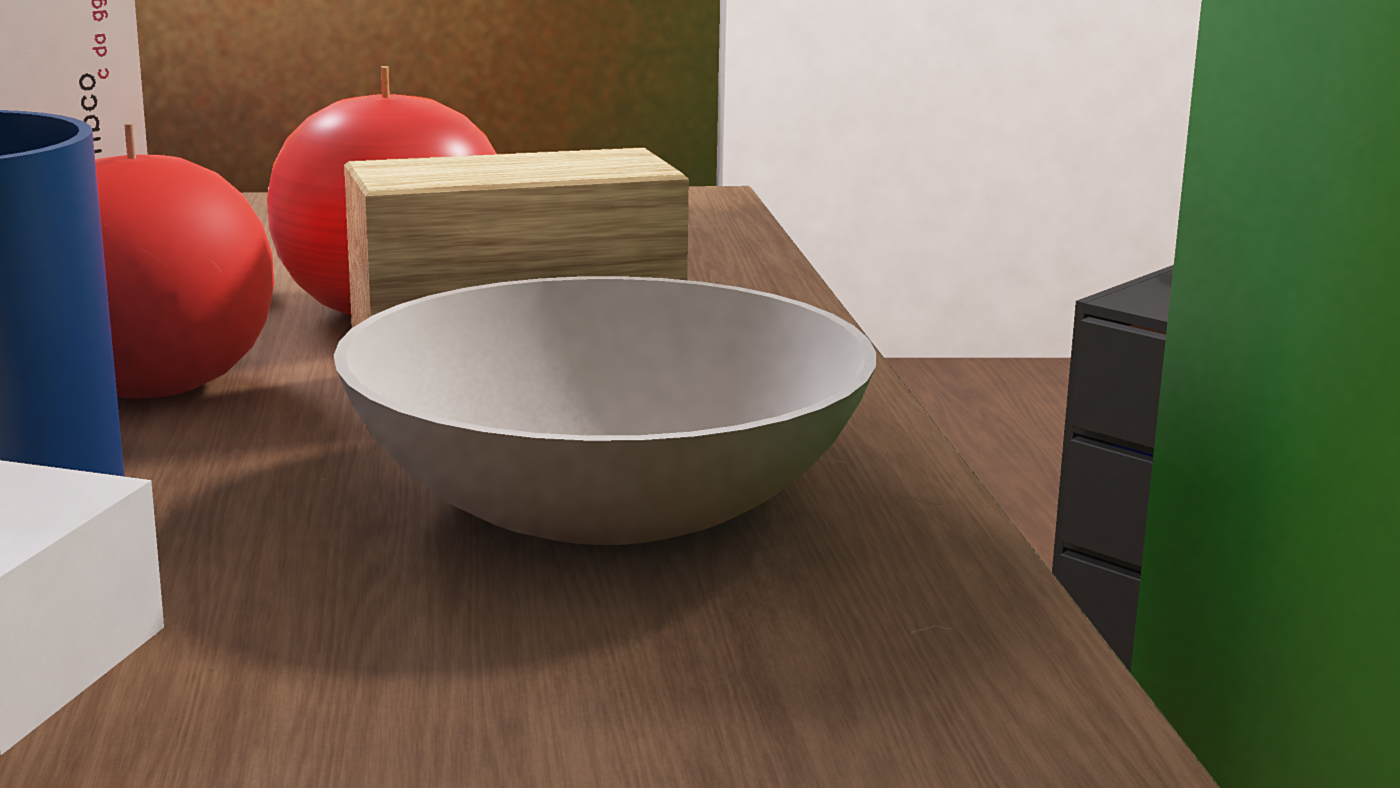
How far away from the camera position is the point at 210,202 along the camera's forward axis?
52.3 centimetres

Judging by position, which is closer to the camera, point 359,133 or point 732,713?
point 732,713

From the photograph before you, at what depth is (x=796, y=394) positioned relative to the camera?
0.492 m

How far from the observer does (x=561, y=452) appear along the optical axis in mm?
401

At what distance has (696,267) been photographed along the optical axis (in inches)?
27.60

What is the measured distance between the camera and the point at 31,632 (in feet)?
1.159

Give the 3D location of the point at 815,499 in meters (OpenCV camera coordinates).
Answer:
(0.031, 0.028, 0.478)

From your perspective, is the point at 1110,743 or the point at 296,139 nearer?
the point at 1110,743

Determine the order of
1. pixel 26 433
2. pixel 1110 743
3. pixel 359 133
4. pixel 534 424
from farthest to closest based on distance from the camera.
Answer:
pixel 359 133 > pixel 534 424 > pixel 26 433 > pixel 1110 743

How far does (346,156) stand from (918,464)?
215mm

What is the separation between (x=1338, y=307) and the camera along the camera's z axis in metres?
0.735

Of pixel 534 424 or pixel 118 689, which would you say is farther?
pixel 534 424

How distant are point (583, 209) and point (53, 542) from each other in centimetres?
21.4

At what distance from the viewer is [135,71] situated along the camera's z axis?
23.36 inches

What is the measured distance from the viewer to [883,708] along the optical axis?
371 millimetres

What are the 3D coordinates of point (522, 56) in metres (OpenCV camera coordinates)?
(-0.096, -0.183, 0.981)

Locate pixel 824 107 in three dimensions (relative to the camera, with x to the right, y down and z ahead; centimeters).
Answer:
(20.7, -47.7, 300.7)

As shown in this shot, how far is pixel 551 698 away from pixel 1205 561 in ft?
1.869

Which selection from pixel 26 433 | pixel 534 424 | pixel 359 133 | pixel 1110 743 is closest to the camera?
pixel 1110 743

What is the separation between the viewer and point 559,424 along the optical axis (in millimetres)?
509

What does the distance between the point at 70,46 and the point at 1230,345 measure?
1.722 ft

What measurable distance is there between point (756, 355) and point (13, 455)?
19.8cm

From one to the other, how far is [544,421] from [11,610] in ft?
0.615
